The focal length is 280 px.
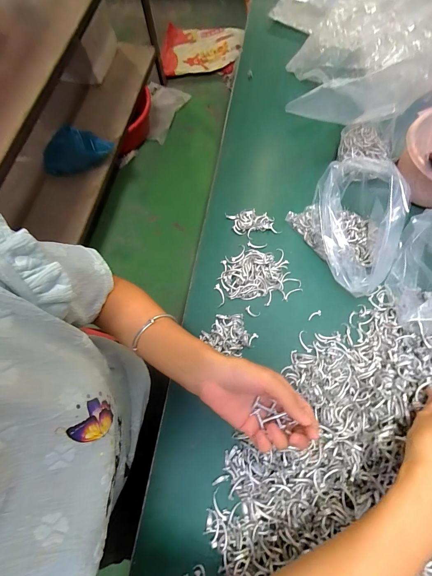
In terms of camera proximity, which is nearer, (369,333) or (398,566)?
(398,566)

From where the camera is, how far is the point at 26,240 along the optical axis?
0.23m

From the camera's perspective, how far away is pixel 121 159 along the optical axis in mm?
1294

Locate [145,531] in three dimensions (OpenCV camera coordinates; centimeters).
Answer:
(-8.5, 29.2, 33.3)

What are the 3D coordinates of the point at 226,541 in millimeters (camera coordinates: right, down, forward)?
(11, 289, 317)

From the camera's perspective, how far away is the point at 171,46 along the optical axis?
1.60m

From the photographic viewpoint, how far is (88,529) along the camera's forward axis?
0.744 feet

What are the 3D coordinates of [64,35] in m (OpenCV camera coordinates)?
(-0.417, -0.695, 0.765)

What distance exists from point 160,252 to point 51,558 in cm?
115.0

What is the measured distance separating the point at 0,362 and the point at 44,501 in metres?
0.11

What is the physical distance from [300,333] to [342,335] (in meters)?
0.06

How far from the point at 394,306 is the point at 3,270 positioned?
46.5 centimetres

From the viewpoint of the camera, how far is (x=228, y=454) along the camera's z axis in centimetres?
35.0

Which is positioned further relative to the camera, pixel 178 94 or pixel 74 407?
pixel 178 94

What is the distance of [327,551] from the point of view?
22.0 centimetres

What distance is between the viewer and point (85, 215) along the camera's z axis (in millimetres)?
1207

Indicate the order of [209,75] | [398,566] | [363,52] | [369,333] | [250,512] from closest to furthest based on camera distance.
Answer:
[398,566] → [250,512] → [369,333] → [363,52] → [209,75]

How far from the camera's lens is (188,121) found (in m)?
1.47

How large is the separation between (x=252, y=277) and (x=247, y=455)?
235 mm

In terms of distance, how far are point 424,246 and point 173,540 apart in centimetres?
49.6

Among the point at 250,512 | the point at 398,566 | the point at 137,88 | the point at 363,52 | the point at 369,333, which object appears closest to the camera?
the point at 398,566

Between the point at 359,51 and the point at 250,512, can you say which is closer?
the point at 250,512

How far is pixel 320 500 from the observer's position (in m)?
0.31
